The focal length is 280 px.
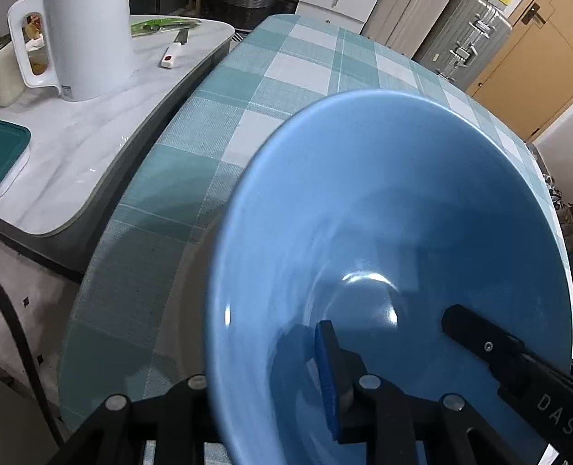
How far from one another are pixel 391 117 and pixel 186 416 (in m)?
0.13

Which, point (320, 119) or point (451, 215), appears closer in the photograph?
point (320, 119)

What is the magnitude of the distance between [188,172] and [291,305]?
143mm

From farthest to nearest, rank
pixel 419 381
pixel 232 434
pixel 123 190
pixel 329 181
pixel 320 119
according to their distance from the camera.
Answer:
1. pixel 123 190
2. pixel 419 381
3. pixel 329 181
4. pixel 320 119
5. pixel 232 434

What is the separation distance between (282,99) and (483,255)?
0.780 ft

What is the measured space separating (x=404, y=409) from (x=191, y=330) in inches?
5.22

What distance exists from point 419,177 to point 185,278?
0.15 meters

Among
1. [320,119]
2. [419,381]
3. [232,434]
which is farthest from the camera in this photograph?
[419,381]

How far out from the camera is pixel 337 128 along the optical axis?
9.7cm

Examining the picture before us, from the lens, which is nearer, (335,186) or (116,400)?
(116,400)

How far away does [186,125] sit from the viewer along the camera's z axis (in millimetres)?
226

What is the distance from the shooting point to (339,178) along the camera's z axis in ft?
0.38

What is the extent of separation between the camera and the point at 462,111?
413mm

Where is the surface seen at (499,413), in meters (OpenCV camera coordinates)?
(0.112, 0.090, 0.090)

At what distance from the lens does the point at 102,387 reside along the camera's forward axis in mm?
123

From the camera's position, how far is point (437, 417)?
2.29 inches

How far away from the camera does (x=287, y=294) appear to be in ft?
0.37

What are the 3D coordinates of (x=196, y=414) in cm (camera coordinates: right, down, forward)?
(-2.5, 4.9, 6.2)

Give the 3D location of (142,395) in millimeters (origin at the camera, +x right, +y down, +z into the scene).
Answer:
(-86, 95, 130)

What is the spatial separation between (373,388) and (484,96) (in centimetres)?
237.1

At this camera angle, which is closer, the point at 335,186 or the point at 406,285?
the point at 335,186

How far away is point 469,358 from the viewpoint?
124mm

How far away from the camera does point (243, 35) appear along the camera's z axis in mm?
1163
